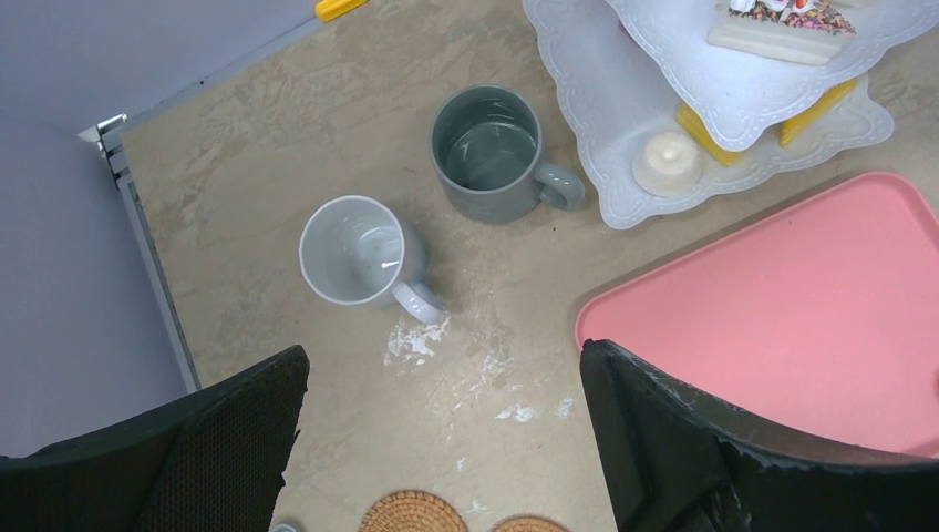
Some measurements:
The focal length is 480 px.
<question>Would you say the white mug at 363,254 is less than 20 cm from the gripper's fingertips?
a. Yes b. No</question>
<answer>b</answer>
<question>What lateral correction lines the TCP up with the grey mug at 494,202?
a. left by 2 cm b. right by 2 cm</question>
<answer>b</answer>
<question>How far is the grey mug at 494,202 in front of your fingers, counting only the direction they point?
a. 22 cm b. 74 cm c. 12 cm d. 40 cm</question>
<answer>a</answer>
